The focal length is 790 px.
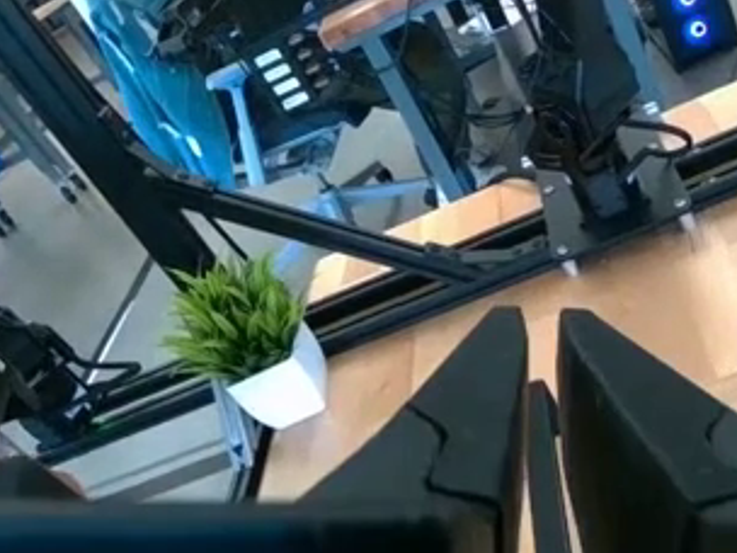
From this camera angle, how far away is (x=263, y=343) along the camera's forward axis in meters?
0.667

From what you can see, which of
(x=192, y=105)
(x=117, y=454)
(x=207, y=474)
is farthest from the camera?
(x=192, y=105)

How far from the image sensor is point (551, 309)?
65.0cm

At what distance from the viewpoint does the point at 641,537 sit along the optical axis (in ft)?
0.239

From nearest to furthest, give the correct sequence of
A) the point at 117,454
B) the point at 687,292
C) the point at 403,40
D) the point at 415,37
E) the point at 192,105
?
the point at 687,292 < the point at 117,454 < the point at 403,40 < the point at 415,37 < the point at 192,105

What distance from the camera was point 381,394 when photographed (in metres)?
0.686

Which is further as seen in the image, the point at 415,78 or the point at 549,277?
the point at 415,78

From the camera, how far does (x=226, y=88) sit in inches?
88.77

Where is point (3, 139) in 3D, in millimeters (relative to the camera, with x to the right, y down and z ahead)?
(-2250, -870, 5186)

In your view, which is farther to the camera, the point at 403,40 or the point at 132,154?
the point at 403,40

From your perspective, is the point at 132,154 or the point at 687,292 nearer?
the point at 687,292

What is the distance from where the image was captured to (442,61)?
243.2 centimetres

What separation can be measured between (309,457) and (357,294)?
180 millimetres

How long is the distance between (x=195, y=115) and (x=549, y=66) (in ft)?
6.372

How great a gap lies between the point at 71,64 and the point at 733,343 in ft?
1.791

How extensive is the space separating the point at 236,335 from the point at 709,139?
0.450 metres

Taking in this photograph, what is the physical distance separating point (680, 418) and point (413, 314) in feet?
2.188

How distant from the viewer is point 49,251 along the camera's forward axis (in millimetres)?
4605

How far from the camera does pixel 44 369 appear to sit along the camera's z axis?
84.9cm

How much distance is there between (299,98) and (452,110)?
49.0 centimetres

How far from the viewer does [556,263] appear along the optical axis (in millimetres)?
683

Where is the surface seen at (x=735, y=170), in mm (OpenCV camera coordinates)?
(316, -90, 638)

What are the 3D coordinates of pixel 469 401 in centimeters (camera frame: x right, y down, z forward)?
(1.0, 1.2, 7.6)
